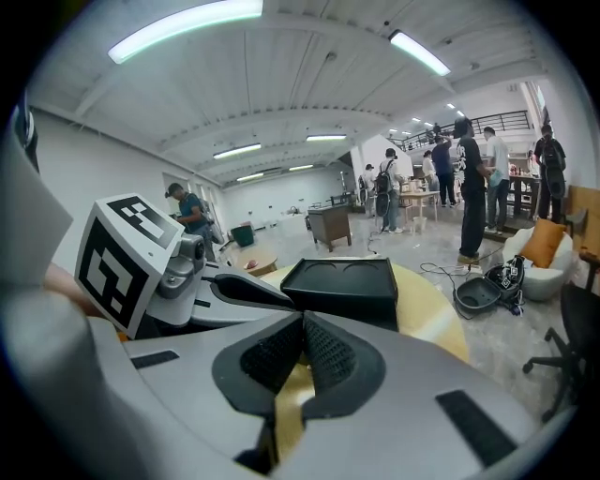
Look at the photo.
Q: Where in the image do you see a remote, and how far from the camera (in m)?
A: I can't answer that: there isn't a remote in the photo.
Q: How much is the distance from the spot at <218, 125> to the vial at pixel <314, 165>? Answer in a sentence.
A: I can't find the vial in this picture.
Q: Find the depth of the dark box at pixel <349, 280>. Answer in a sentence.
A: I'd estimate 0.30 meters.
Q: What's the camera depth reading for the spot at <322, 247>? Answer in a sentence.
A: The spot at <322, 247> sits about 2.87 meters away.
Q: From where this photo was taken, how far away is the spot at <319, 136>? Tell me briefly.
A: Around 3.27 meters.
